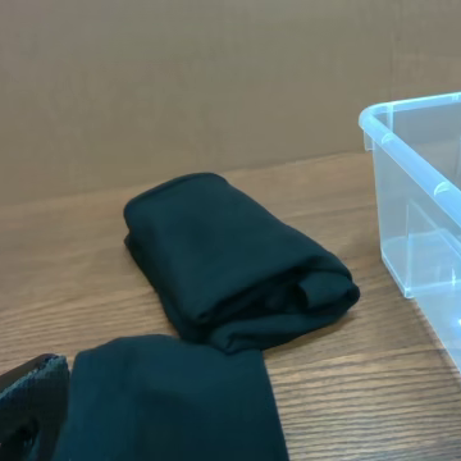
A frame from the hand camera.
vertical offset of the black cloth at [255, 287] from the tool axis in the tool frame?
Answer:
down 0.091 m
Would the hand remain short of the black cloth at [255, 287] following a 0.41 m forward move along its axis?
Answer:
no
